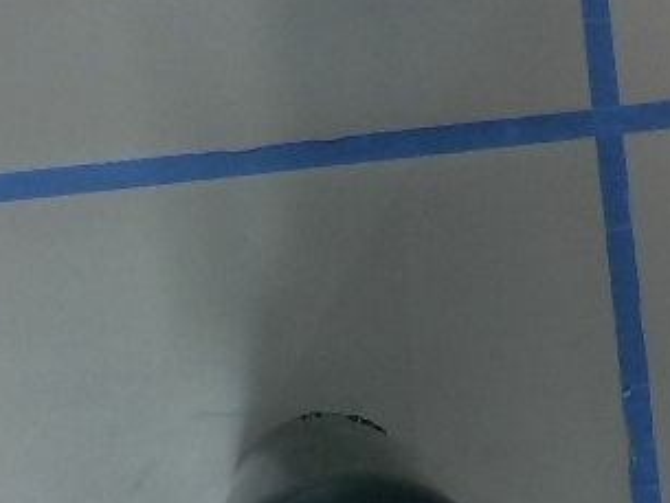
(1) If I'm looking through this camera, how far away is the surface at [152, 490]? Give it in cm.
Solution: 34.5 centimeters
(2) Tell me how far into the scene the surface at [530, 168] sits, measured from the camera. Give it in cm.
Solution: 35.7 centimeters
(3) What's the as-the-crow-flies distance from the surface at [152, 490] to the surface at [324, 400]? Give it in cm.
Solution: 6.7 centimeters
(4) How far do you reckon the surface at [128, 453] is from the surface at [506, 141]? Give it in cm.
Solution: 16.9 centimeters
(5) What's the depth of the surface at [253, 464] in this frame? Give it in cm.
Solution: 31.2 centimeters
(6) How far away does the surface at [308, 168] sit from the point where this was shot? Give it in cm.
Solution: 35.2 centimeters
